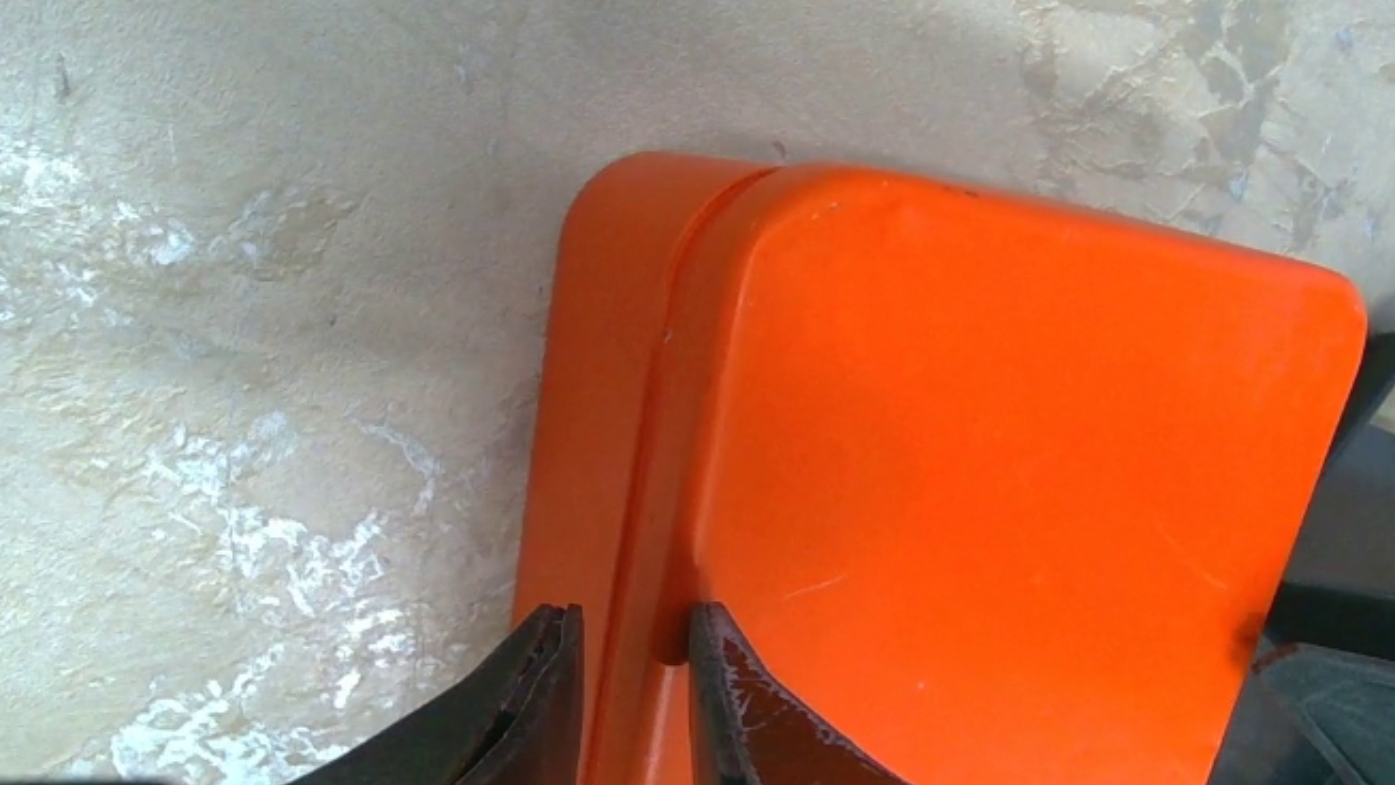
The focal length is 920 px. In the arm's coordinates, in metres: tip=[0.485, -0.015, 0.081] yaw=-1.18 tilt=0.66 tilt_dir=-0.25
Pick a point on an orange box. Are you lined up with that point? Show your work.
Orange box: at (941, 410)
Spot straight below the gripper: (614, 601)
Offset right in the picture ~ 0.060 m
Offset up in the picture ~ 0.029 m
Picture right, in the arm's axes = (cos(yaw), sin(yaw)) = (cos(-1.18), sin(-1.18)) = (0.381, -0.925)
Picture up, in the arm's axes = (-sin(yaw), cos(yaw)) = (0.925, 0.381)
Move = offset right * picture right + offset up * picture up = 0.060 * (0.381, -0.925) + 0.029 * (0.925, 0.381) = (0.050, -0.044) m
Target = tip + move = (0.485, -0.015) + (0.050, -0.044) = (0.535, -0.059) m
Length of the move = sqrt(0.050**2 + (-0.044)**2) = 0.067 m
Lined up (within 0.02 m)? 0.067 >= 0.02, so no
